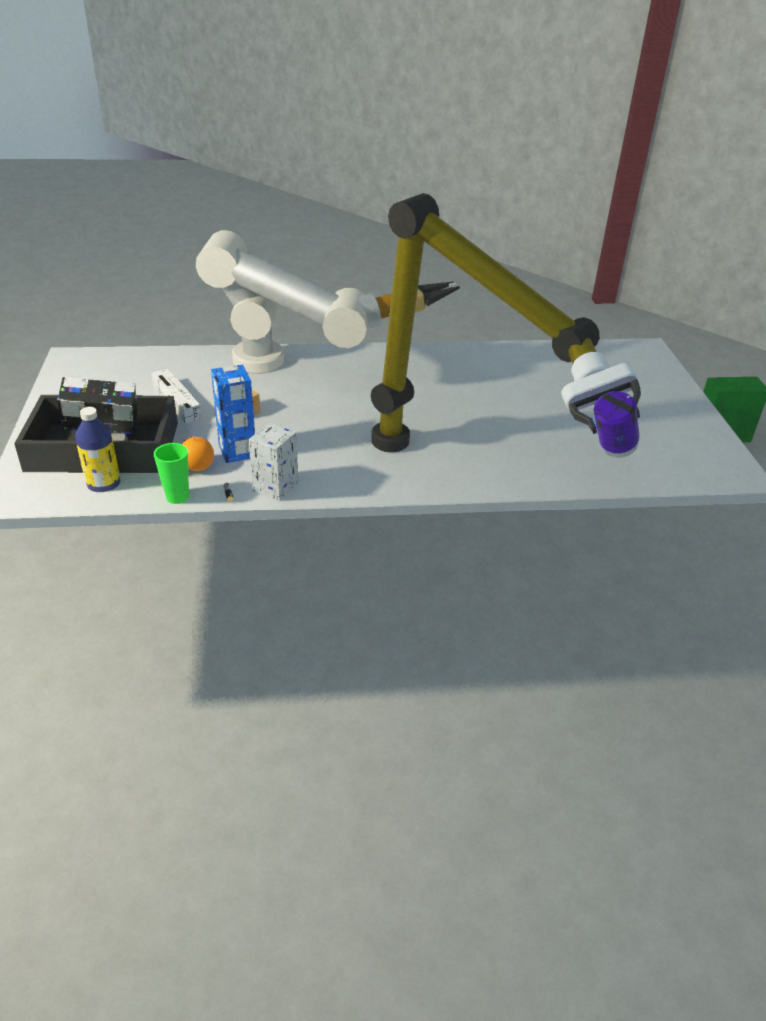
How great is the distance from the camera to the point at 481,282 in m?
1.610

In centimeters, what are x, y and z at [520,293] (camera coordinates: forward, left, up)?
(160.0, -26.2, 41.4)

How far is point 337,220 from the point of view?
4.880m

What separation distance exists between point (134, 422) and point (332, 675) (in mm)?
829

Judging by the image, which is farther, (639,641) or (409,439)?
(639,641)

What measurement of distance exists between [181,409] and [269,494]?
37.2 cm

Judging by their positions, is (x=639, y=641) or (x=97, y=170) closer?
(x=639, y=641)

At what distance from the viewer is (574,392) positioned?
1548 millimetres

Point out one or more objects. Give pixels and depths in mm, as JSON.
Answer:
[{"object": "box", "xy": [180, 393], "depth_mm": 2000}, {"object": "cup", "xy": [173, 471], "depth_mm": 1673}]

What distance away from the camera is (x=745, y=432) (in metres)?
3.117

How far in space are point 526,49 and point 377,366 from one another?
2.460 meters

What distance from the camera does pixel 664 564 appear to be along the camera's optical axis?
258.7cm

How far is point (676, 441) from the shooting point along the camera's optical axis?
198.1cm

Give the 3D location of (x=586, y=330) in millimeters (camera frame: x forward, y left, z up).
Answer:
(1615, -393, 347)

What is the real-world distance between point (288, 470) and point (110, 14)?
17.237ft

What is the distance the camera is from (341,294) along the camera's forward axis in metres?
1.972

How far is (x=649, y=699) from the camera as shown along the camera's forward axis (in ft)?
7.120

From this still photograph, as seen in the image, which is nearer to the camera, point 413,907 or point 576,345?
point 576,345
